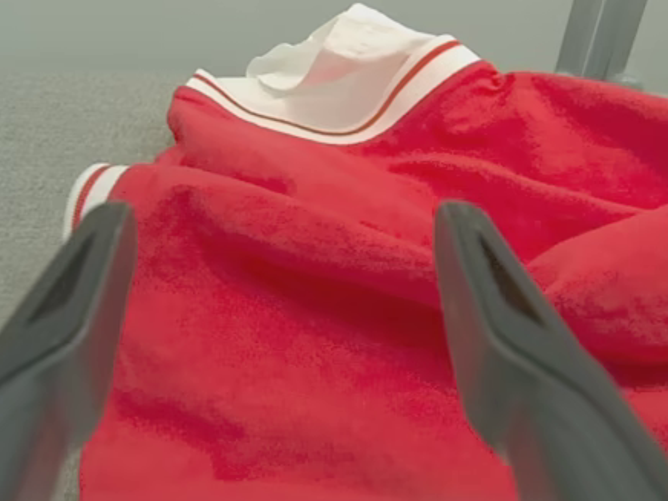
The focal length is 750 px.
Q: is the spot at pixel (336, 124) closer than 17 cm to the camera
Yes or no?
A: no
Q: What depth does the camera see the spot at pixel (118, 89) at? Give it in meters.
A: 0.408 m
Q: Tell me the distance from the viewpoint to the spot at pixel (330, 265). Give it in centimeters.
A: 21.6 cm
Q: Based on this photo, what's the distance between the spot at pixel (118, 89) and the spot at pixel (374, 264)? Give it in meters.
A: 0.253 m
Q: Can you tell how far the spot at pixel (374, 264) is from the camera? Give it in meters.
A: 0.214 m
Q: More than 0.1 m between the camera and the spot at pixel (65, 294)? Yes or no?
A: no
